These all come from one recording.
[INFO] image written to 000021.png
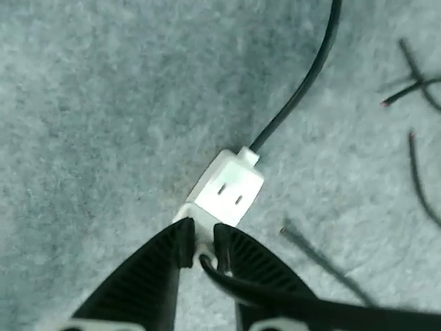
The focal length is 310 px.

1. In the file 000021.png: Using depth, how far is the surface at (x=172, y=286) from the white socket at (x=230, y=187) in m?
0.081 m
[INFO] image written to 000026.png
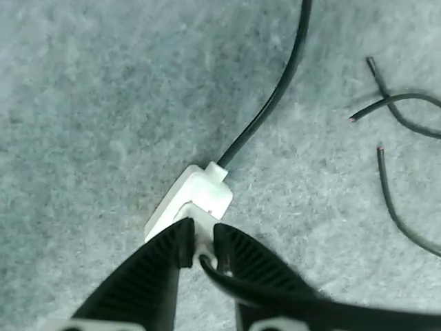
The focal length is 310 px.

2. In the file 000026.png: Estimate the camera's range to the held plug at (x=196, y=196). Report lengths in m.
0.163 m
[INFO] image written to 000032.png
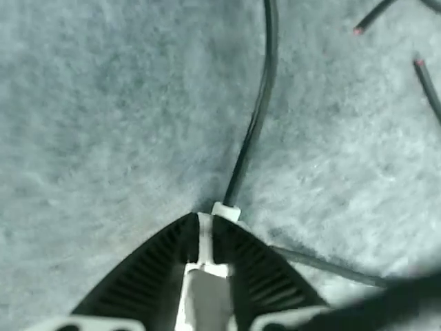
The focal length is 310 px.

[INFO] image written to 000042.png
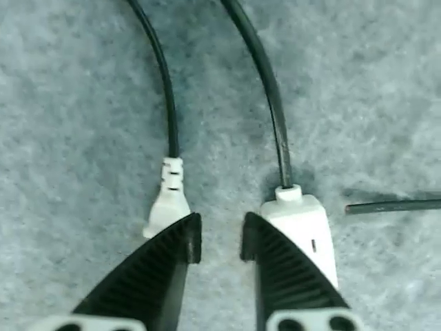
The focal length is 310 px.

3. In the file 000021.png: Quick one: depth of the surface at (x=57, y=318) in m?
0.190 m
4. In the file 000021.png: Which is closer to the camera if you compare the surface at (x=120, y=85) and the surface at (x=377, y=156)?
the surface at (x=120, y=85)
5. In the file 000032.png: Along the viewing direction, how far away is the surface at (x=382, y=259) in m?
0.160 m
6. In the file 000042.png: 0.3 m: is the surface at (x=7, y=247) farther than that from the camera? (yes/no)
no
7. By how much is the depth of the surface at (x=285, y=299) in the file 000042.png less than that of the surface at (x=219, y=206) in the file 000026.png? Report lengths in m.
0.083 m
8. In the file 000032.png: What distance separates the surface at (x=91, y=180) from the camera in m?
0.124 m
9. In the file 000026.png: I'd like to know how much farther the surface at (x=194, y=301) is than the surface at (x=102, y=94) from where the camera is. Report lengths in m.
0.043 m
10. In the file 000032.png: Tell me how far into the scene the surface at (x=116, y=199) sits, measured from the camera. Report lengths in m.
0.128 m
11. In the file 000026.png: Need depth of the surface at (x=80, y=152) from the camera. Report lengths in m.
0.159 m
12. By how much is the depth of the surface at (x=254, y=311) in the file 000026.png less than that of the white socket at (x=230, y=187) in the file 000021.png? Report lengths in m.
0.089 m
